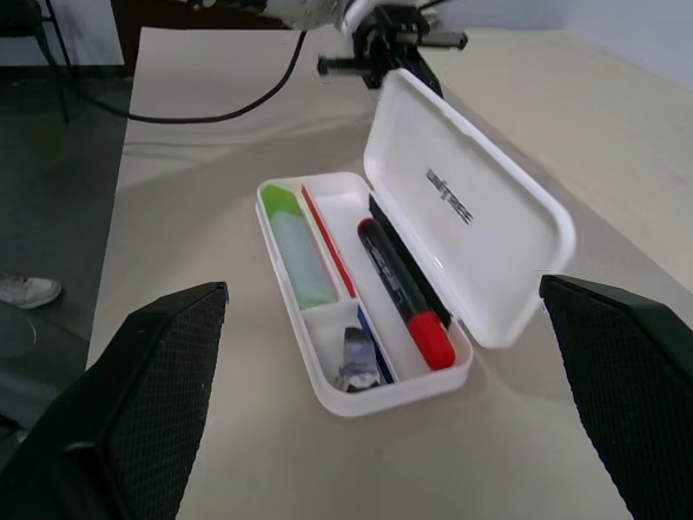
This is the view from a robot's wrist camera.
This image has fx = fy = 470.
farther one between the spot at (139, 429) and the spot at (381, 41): the spot at (381, 41)
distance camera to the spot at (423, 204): 0.317 m
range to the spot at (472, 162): 0.268 m
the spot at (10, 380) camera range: 0.400 m
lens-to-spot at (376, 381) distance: 0.252 m
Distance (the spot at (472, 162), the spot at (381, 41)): 0.150 m
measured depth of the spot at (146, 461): 0.063 m
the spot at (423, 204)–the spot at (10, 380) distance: 0.380 m
